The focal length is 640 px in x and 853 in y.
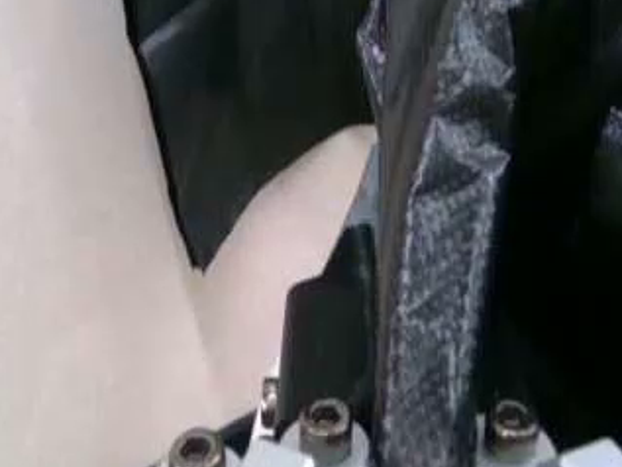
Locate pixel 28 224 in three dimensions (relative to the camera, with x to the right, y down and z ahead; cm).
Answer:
(-17.7, -0.4, 40.2)

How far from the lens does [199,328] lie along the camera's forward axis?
1.607ft

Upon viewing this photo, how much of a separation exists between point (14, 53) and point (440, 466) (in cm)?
35.1

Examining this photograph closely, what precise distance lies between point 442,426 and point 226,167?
12.87 inches

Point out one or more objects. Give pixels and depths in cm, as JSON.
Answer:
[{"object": "bag", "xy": [414, 383], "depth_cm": 8.9}]

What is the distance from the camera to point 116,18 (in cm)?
38.6

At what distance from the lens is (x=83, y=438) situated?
1.569 ft

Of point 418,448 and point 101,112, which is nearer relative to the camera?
point 418,448

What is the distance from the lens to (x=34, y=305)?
0.42m

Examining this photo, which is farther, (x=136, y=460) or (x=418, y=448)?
(x=136, y=460)

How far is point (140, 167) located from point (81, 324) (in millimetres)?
95

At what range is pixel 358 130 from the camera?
1.622ft

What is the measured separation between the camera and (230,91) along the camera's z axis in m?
0.40

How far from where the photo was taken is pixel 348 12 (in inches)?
17.51

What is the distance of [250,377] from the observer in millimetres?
524

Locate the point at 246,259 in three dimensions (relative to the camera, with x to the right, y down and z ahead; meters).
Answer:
(-0.049, 0.016, 0.488)

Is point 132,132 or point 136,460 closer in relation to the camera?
point 132,132

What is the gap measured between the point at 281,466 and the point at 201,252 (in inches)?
12.50
